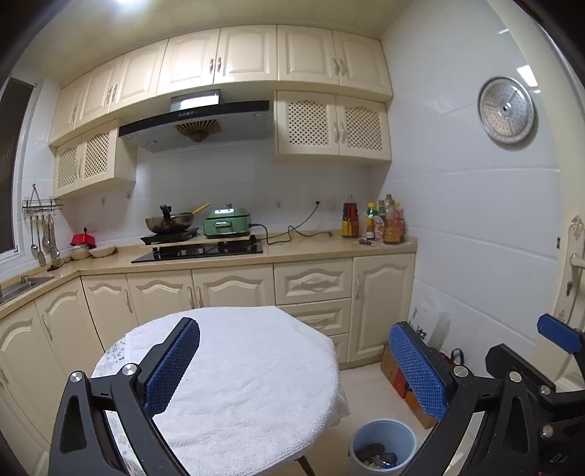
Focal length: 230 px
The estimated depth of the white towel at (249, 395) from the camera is 31 centimetres.
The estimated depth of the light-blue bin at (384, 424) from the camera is 66 centimetres.
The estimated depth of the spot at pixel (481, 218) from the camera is 66 centimetres.
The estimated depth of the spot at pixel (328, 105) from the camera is 119 centimetres.
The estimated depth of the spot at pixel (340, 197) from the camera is 165 centimetres.
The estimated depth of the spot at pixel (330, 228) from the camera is 169 centimetres.
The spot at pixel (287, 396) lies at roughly 31 centimetres from the camera.
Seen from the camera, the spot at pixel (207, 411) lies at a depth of 27 centimetres.
